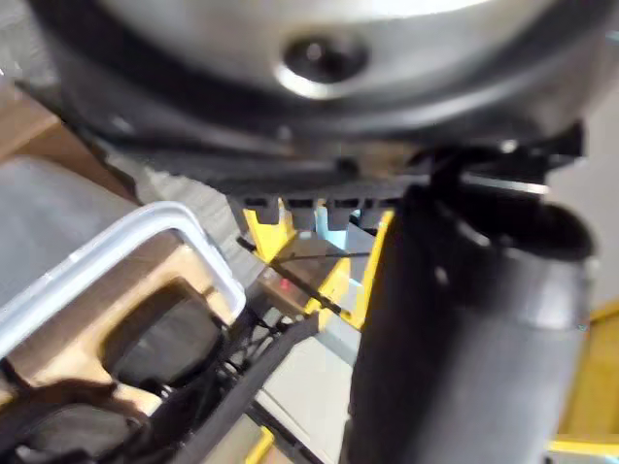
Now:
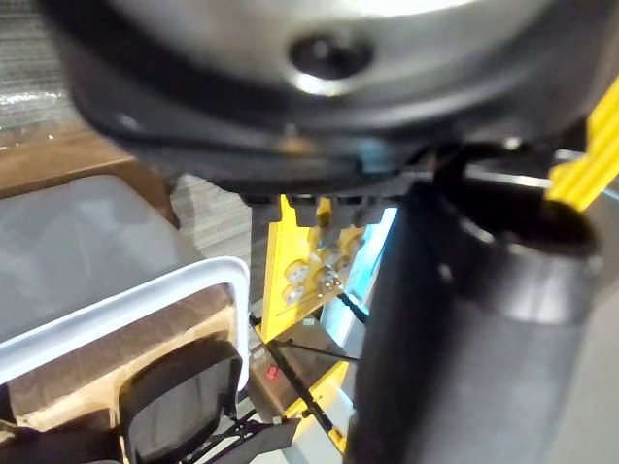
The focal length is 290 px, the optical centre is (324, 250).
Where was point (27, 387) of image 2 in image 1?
[24, 355]
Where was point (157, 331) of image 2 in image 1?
[120, 284]
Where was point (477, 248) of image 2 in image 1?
on the gripper
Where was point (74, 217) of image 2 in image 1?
[3, 202]
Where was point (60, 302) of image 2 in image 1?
[14, 283]
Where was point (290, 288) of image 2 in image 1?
hidden
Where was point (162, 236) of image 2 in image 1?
[88, 198]
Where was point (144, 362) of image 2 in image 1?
[120, 312]
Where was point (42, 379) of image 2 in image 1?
[34, 346]
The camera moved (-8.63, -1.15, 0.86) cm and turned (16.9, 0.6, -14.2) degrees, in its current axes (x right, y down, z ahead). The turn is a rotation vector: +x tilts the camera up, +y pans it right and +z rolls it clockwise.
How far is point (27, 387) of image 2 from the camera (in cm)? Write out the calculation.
Same point in image 1: (24, 355)
Lens distortion: small
Without the rotation = (24, 355) rotated by (-16.9, -0.6, 14.2) degrees = (-51, 372)
Shift in x = -51 - 27 = -78 px
Pixels from centre = -51 - 324 = -375 px
Depth = (focal length * move right - pixels from centre * move ahead) / shift = (290 * (-8.63) - (-375) * 0.86) / (-78) = (-2502.7 - (-322.5)) / (-78) = -2180.2 / (-78) = 28.0 cm
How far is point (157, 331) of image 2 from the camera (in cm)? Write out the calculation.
Same point in image 1: (120, 284)
Lens distortion: small
Without the rotation = (120, 284) rotated by (-16.9, -0.6, 14.2) degrees = (91, 319)
Shift in x = 91 - 157 = -66 px
Pixels from centre = 91 - 324 = -233 px
Depth = (focal length * move right - pixels from centre * move ahead) / shift = (290 * (-8.63) - (-233) * 0.86) / (-66) = (-2502.7 - (-200.38)) / (-66) = -2302.32 / (-66) = 34.9 cm
